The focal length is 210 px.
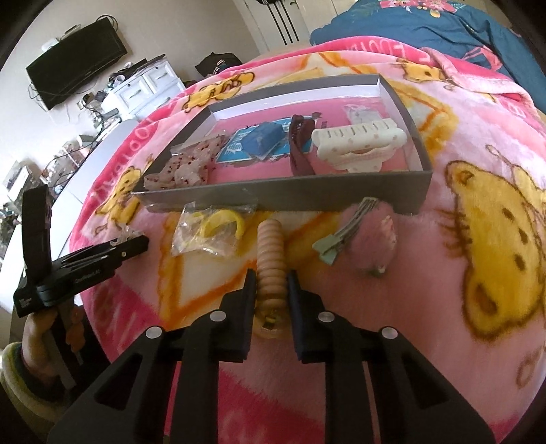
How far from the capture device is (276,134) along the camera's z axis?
8.21 inches

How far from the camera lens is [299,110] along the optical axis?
0.894 ft

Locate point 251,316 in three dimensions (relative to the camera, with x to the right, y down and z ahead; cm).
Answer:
(-0.8, 3.8, 8.1)

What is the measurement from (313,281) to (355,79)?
0.947ft

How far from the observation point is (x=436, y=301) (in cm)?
8.7

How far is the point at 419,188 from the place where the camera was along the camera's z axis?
0.11 meters

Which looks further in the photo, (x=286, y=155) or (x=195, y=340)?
(x=286, y=155)

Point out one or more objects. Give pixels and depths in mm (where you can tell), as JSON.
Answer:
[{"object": "maroon clip", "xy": [300, 147], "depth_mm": 190}, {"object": "speckled clear clip", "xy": [184, 167]}, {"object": "wall TV", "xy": [75, 65]}, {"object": "grey box", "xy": [290, 196], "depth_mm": 149}, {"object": "tan spiral hair tie", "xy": [271, 260]}, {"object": "green clip", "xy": [345, 236], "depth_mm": 103}]

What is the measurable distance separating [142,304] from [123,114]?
1.43m

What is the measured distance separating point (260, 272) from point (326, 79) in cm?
29.2

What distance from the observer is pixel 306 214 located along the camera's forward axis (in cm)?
15.9

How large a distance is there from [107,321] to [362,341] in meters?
0.24

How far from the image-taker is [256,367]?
104 millimetres

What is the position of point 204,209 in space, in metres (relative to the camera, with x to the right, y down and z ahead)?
(-0.065, -0.015, 0.196)

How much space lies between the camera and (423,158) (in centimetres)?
11.3

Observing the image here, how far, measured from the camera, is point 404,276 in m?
0.10

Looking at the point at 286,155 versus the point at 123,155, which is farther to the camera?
the point at 123,155

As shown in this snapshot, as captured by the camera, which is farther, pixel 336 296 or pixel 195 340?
pixel 336 296
